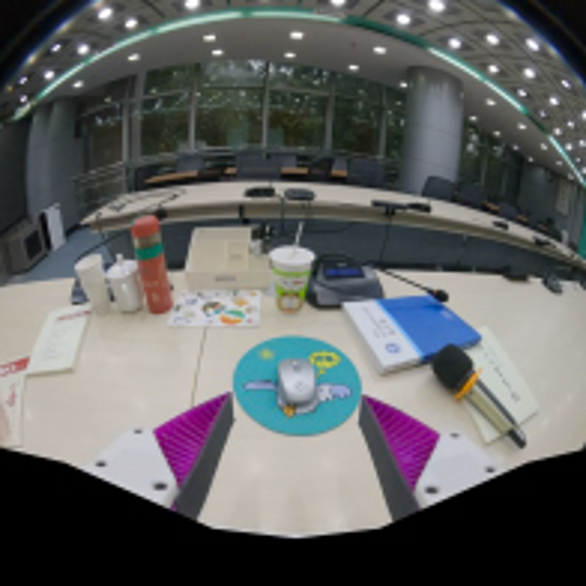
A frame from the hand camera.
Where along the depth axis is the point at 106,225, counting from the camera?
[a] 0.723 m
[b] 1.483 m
b
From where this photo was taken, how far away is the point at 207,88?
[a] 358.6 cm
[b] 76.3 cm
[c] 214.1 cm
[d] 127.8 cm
a
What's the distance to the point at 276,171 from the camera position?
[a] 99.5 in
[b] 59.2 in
a
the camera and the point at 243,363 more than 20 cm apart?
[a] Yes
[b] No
a
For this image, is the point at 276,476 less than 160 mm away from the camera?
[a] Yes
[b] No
b
